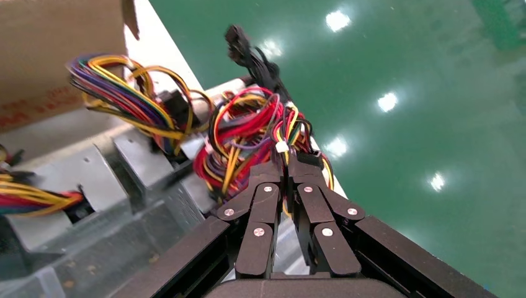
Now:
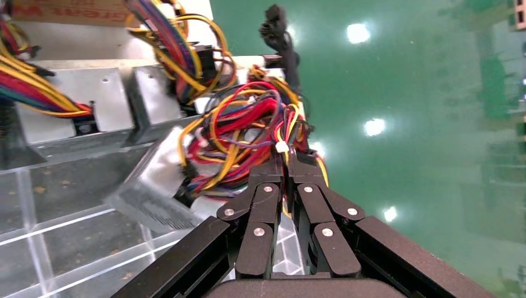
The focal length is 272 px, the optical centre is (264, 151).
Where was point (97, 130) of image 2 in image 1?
[93, 211]
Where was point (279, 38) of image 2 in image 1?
[246, 56]
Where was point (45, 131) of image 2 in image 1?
[41, 232]
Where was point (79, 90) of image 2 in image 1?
[64, 180]
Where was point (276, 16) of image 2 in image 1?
[236, 36]
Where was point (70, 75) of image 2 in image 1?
[52, 168]
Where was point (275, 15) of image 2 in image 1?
[234, 36]
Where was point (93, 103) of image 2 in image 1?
[81, 187]
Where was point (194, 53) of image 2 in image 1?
[157, 105]
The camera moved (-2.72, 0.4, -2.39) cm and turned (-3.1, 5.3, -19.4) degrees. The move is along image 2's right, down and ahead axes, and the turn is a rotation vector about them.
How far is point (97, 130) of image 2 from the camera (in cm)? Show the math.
Match in image 1: (93, 211)
Lens distortion: small
With the camera's turn undone = (93, 211) rotated by (3.1, -5.3, 19.4) degrees = (48, 131)
Shift in x = 48 - 97 = -49 px
Pixels from centre = 48 - 264 = -216 px
Depth = (focal length * move right - pixels from centre * move ahead) / shift = (272 * (-2.72) - (-216) * (-2.39)) / (-49) = (-739.84 - 516.24) / (-49) = -1256.08 / (-49) = 25.6 cm
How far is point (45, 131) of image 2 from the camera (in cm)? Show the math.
Match in image 1: (41, 232)
Lens distortion: small
With the camera's turn undone = (41, 232) rotated by (3.1, -5.3, 19.4) degrees = (-16, 134)
Shift in x = -16 - 45 = -61 px
Pixels from centre = -16 - 264 = -280 px
Depth = (focal length * move right - pixels from centre * move ahead) / shift = (272 * (-2.72) - (-280) * (-2.39)) / (-61) = (-739.84 - 669.2) / (-61) = -1409.04 / (-61) = 23.1 cm
